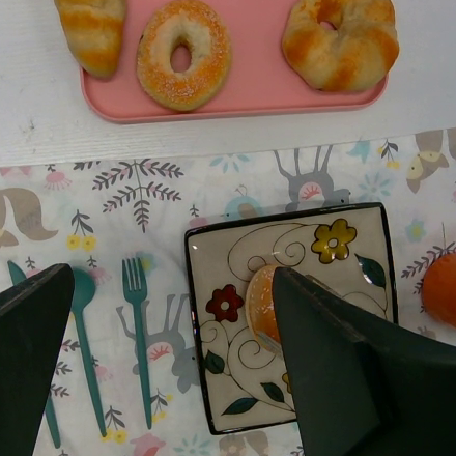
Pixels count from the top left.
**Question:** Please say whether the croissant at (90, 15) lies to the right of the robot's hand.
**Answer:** Nope

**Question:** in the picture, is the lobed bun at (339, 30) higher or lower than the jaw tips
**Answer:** Higher

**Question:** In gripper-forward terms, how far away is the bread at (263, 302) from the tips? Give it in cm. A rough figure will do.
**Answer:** 10 centimetres

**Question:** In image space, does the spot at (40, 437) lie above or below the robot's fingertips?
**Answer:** Below

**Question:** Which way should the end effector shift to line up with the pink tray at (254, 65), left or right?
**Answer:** Right

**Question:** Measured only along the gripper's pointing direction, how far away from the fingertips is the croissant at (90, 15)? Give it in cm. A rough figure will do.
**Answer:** 27 centimetres

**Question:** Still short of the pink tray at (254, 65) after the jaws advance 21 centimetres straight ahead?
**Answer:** Yep

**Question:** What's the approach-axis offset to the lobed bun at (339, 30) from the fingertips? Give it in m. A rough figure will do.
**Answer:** 0.30 metres

